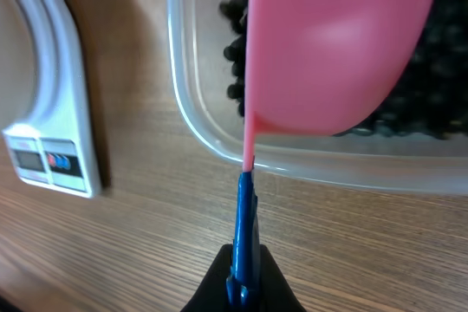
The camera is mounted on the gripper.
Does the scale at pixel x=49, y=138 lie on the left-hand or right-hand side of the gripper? Left.
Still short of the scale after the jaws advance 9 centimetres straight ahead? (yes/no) Yes.
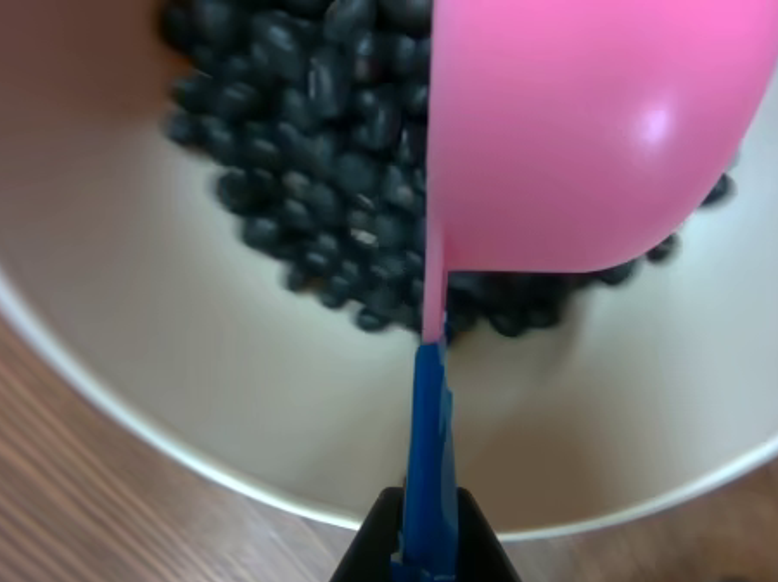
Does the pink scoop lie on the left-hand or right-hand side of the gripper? Right.
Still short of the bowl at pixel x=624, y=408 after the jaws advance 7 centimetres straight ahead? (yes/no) No.
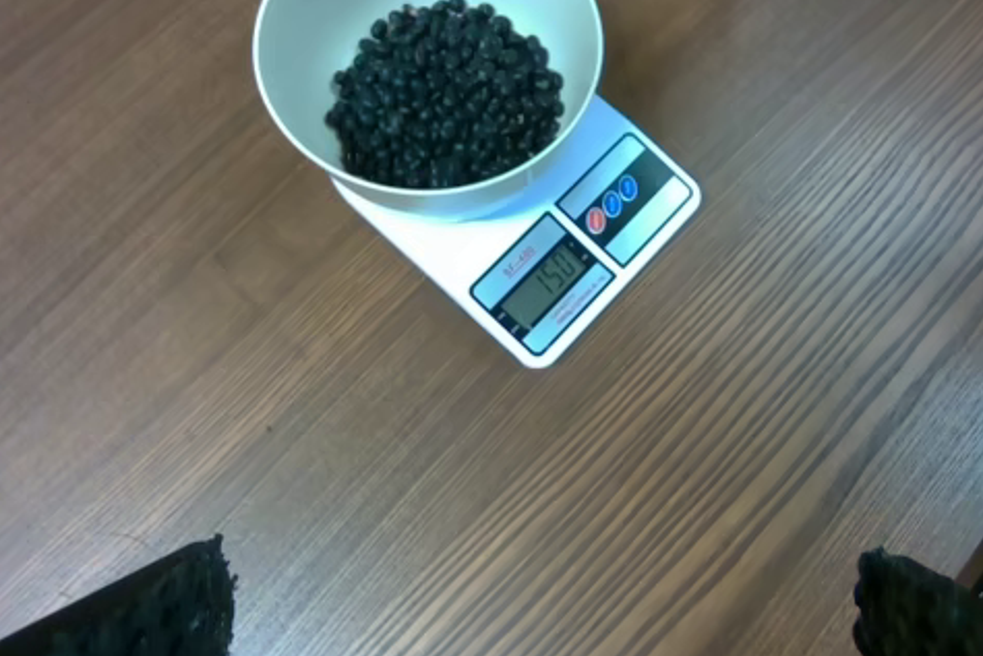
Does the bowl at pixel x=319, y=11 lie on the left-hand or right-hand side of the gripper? Left.
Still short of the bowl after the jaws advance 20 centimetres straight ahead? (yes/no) Yes.
